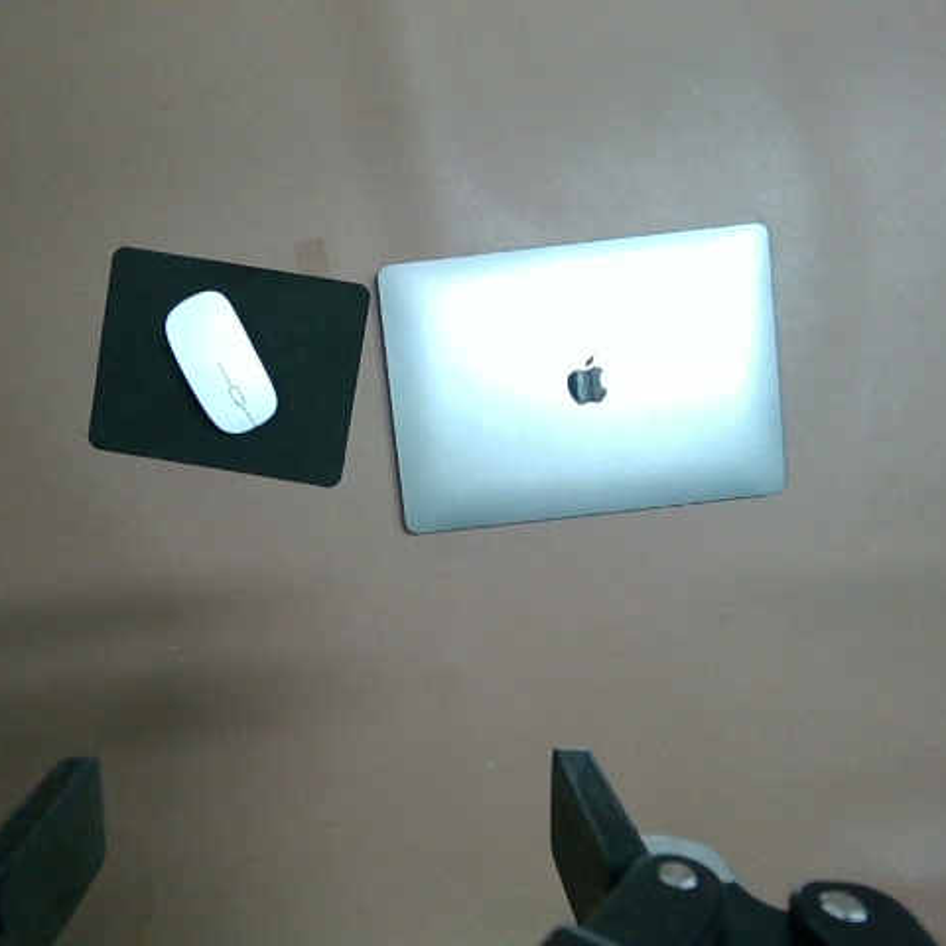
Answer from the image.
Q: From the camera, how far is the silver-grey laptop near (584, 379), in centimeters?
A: 59.5 centimeters
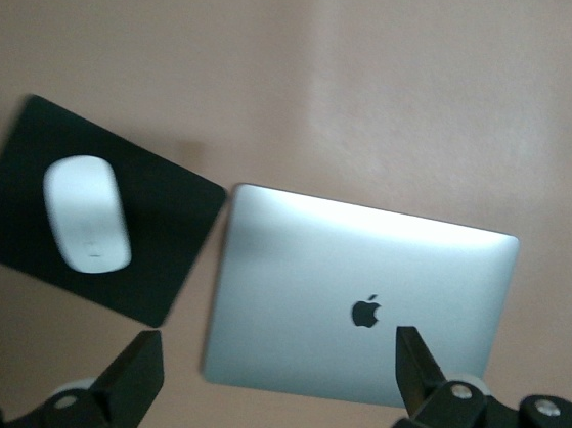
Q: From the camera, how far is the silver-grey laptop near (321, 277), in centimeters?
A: 40.4 centimeters
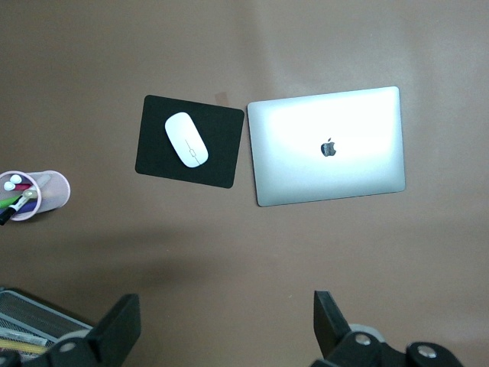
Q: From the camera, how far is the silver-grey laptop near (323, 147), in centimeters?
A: 59.5 centimeters
